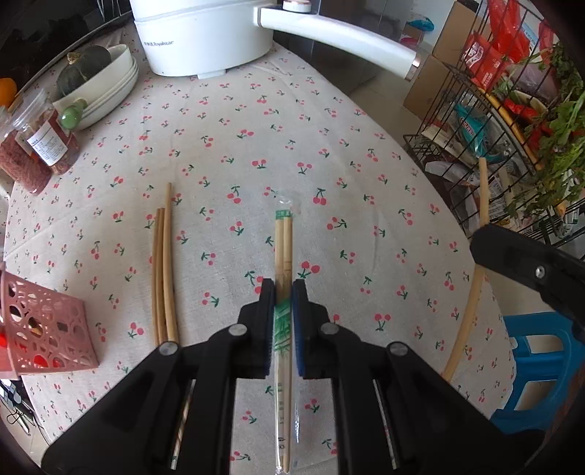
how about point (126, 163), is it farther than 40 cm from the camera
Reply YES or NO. NO
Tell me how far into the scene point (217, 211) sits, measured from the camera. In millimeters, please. 187 mm
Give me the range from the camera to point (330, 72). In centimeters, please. 50.0 cm
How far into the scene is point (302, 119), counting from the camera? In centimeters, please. 23.8 cm
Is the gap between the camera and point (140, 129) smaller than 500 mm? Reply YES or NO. YES
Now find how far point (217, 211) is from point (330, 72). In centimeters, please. 55.6 cm
